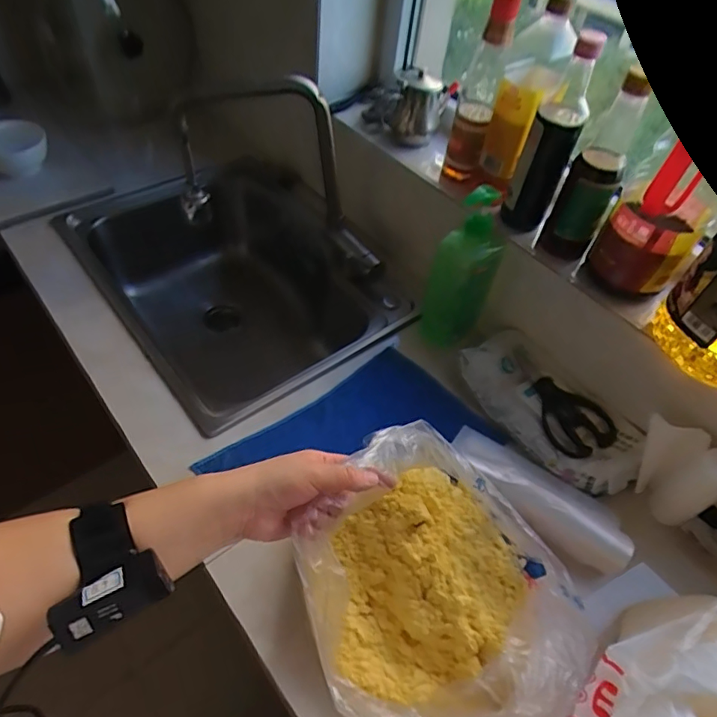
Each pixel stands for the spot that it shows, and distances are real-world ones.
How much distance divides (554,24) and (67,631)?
2.627 ft

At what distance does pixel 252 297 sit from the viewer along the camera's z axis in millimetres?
1133

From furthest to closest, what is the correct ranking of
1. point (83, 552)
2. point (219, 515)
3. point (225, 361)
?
point (225, 361) > point (219, 515) > point (83, 552)

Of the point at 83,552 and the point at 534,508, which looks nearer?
the point at 83,552

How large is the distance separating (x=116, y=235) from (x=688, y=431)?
40.94 inches

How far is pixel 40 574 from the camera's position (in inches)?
13.21

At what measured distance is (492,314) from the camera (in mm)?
822

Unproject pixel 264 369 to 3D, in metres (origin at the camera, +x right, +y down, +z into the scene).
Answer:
(-0.182, 0.022, 1.001)

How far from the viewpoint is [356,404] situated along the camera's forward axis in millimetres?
771

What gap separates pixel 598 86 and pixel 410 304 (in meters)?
0.41

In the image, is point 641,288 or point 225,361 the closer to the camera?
point 641,288

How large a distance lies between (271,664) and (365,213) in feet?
2.56

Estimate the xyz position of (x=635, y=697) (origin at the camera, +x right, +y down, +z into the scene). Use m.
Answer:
(0.222, 0.272, 0.416)

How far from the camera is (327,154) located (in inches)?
31.51

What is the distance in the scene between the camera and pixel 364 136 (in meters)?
0.94

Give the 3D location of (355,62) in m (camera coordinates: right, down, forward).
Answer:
(-0.006, -0.582, 1.016)

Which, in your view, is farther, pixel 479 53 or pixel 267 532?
pixel 479 53

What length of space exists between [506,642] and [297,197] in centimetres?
94.4

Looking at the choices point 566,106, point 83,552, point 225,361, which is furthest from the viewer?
point 225,361

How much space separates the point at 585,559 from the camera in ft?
2.08

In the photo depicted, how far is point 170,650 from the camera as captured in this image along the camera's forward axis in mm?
1158

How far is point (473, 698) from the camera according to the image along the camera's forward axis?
482 millimetres

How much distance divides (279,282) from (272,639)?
750mm
